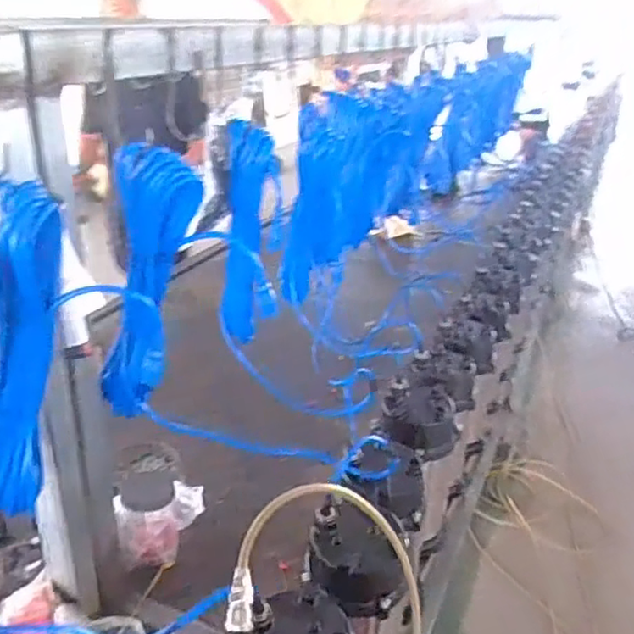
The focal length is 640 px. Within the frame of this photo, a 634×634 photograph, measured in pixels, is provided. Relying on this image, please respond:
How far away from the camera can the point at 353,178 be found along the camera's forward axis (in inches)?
51.58

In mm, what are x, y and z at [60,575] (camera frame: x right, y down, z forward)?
(-344, 348, 863)

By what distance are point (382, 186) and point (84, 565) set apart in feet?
3.684

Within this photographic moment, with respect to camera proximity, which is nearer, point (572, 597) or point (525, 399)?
point (572, 597)

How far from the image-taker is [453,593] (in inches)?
75.76

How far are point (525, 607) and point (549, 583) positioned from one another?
25.4 cm

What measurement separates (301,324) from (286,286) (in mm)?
94

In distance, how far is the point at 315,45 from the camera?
1.146 metres

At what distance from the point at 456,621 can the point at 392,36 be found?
5.387ft

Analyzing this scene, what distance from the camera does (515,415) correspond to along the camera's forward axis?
2.718 metres

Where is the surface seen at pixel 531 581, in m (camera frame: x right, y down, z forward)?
(0.697, 0.856, 2.083)

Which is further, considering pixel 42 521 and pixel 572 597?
pixel 572 597

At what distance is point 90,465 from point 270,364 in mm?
495

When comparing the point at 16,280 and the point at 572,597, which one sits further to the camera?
the point at 572,597

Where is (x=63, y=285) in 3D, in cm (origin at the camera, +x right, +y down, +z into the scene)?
(-27.2, -3.4, 68.9)

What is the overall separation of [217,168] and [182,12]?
5.492 feet

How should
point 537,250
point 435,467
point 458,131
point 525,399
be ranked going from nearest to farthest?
point 435,467 → point 537,250 → point 458,131 → point 525,399

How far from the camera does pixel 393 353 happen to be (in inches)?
41.94

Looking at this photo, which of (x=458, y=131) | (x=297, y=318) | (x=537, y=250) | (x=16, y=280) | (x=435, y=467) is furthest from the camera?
(x=458, y=131)

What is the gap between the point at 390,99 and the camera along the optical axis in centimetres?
139.9

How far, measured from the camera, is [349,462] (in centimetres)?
85.2

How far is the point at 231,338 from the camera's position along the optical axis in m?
1.045

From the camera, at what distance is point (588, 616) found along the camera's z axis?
201.8cm
